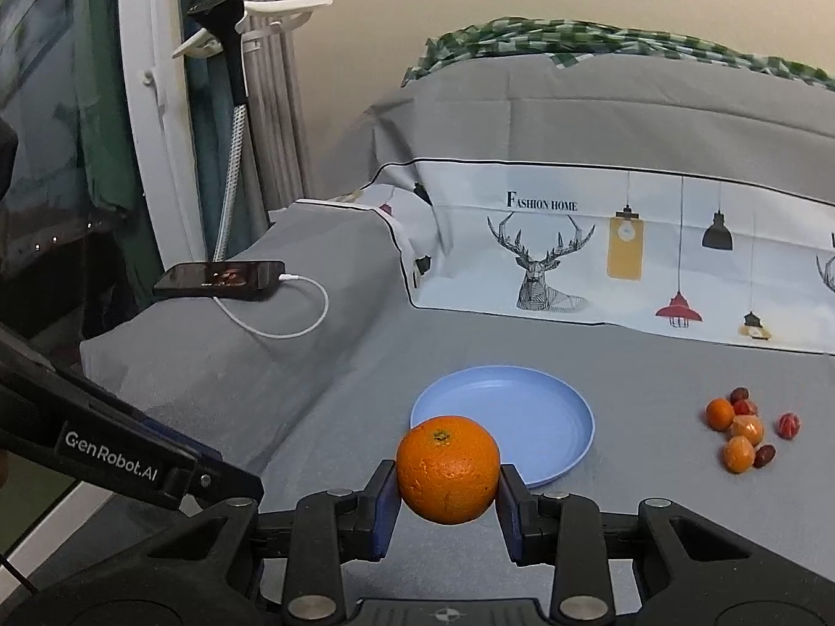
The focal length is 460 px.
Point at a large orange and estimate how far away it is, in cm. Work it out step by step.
Position in the image: (448, 462)
Endpoints: (396, 470), (498, 470)
Size in pixels = 498 - 396 = 102 px
Physical size ~ 3.0 cm
Depth = focal length * physical size / size in pixels = 460 * 3.0 / 102 = 13.5 cm
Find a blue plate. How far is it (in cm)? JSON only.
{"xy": [540, 424], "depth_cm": 51.8}
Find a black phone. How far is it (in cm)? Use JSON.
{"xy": [218, 279], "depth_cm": 49.7}
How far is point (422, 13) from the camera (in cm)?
84.7
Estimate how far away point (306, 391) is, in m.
0.540
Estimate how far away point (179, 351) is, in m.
0.408
